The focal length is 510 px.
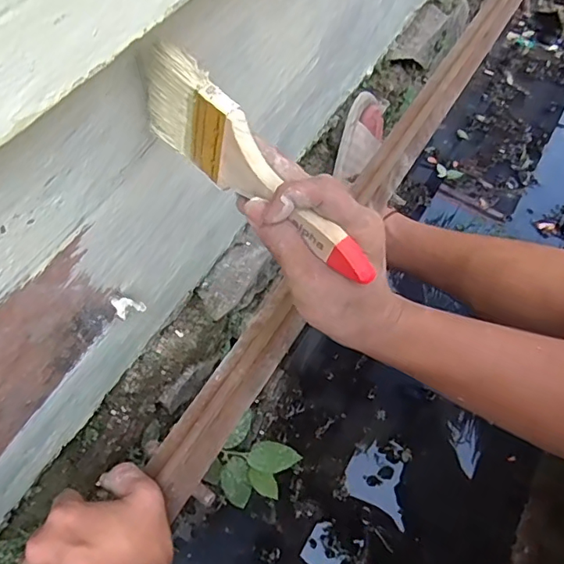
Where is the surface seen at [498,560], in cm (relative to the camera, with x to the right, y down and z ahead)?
(27.8, 35.7, 67.7)

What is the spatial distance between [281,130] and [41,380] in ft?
1.204

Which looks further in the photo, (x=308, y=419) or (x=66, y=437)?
(x=308, y=419)

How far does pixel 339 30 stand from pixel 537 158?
0.629 m

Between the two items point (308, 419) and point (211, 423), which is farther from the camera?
point (308, 419)

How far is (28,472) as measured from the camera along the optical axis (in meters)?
0.456

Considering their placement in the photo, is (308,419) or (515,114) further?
(515,114)

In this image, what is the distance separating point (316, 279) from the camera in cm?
30.7

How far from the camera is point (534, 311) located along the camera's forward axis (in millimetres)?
528

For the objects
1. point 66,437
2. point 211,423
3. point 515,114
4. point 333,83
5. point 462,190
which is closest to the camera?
point 211,423

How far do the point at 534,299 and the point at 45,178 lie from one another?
46.4 centimetres

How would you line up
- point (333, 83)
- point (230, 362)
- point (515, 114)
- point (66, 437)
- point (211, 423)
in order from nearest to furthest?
point (211, 423) → point (230, 362) → point (66, 437) → point (333, 83) → point (515, 114)

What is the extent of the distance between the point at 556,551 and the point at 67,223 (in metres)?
0.614

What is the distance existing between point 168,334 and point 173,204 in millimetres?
174

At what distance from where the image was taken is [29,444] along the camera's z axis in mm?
434

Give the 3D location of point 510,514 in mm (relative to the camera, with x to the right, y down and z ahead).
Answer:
(306, 311, 706)

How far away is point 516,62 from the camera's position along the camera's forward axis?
1157 millimetres

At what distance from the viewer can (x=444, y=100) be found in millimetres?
583

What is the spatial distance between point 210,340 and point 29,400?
23.7cm

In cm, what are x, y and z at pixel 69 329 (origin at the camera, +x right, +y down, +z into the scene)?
(-17.0, 3.8, 40.5)

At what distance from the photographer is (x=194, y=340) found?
581 mm

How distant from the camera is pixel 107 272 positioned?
0.413 m

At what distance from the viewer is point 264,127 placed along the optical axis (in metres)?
0.543
